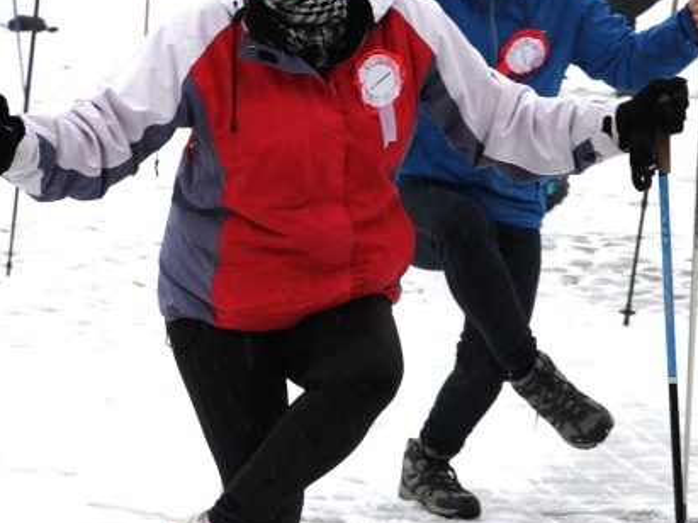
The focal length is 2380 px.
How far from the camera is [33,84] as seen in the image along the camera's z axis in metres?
13.3

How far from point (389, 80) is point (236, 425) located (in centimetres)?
69

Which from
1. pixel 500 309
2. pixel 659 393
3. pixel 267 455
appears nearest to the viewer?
pixel 267 455

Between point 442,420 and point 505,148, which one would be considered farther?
point 442,420

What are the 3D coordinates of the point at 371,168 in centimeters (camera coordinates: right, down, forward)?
(4, -17, 432)

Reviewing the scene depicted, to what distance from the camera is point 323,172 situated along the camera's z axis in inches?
167

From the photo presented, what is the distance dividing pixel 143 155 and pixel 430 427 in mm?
1928

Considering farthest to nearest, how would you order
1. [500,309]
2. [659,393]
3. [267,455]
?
[659,393] → [500,309] → [267,455]

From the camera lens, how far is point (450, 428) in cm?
597

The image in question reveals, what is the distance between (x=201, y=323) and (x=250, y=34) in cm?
54

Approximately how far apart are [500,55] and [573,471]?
51.3 inches

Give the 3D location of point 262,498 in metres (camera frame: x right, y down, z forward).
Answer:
(-0.15, 0.42, 4.19)

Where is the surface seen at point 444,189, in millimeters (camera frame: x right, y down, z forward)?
(226, -171, 5651)

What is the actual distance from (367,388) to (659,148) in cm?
70

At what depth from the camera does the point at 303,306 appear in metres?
4.28

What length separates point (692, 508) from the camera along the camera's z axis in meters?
6.12

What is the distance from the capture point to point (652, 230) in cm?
1009

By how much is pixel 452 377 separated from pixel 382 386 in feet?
5.60

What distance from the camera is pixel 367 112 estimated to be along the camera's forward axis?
14.1 ft

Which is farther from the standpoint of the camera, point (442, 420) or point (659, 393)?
point (659, 393)

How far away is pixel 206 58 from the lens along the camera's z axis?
13.8ft

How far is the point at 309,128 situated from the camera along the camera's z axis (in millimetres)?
4222

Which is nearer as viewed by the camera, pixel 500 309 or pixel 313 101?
pixel 313 101
